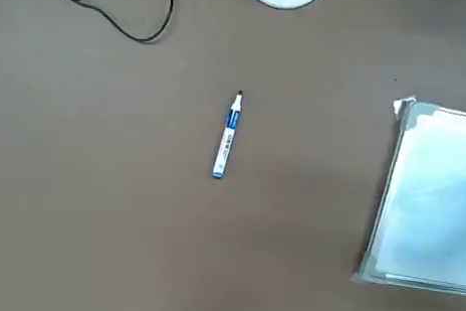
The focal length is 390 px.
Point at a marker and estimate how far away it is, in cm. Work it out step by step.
Pixel: (234, 113)
Edge pixels: (216, 178), (240, 90)
Apparent span = sqrt((240 - 216)^2 + (178 - 90)^2) = 91 px
Actual span: about 13.8 cm
Depth = focal length * actual span / apparent span = 390 * 13.8 / 91 = 59.1 cm
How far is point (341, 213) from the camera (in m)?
0.635
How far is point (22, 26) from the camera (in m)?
0.556
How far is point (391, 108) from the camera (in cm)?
60.2
